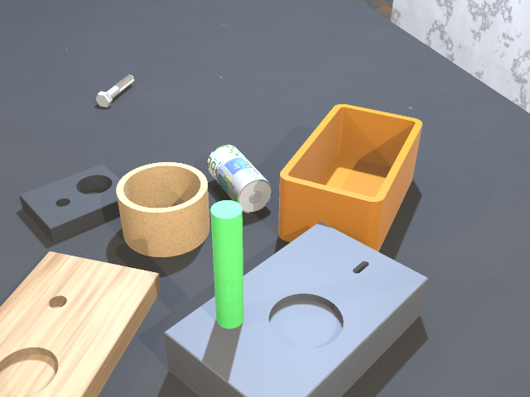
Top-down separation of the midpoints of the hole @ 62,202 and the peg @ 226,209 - 6.4 in
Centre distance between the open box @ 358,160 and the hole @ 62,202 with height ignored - 7.4 in
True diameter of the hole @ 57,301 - 0.4 in
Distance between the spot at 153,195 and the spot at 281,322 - 5.8 in
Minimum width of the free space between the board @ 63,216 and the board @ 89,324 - 1.0 in
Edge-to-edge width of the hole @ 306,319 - 1.4 in
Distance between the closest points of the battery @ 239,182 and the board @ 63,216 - 2.1 in
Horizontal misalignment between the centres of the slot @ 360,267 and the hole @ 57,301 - 6.2 in
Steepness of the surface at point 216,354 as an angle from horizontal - 0 degrees
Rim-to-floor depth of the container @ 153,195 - 1.2 in
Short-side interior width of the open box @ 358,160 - 2.1 in
